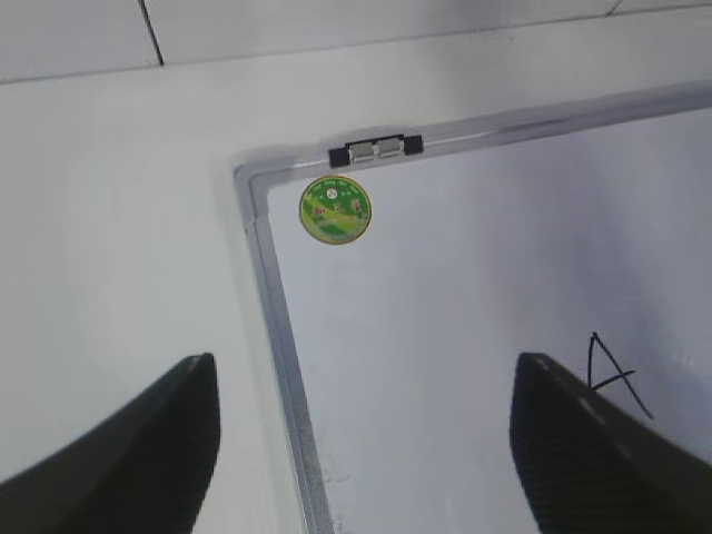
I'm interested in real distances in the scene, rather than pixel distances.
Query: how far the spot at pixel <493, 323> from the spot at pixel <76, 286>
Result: 11.6 inches
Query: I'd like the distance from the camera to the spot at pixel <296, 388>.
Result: 14.7 inches
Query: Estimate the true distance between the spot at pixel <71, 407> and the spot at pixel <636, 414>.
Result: 15.4 inches
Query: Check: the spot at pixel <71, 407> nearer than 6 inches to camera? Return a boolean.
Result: false
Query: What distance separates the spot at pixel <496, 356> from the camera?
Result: 15.6 inches
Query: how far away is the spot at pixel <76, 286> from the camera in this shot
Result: 14.9 inches
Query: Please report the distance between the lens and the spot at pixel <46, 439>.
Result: 13.8 inches
